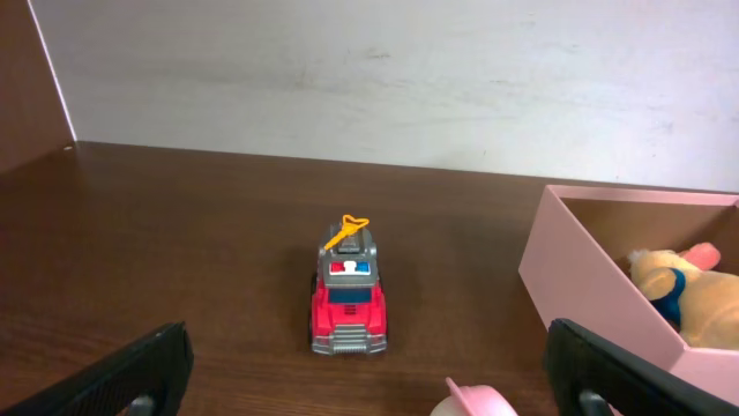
### Would the toy truck be too far away for the gripper fingertips to reach if they can move at most 40 cm in a straight line?
a: No
b: Yes
a

### Is the yellow duck plush too far for the gripper's fingertips, given they can travel 15 cm at most?
a: No
b: Yes
b

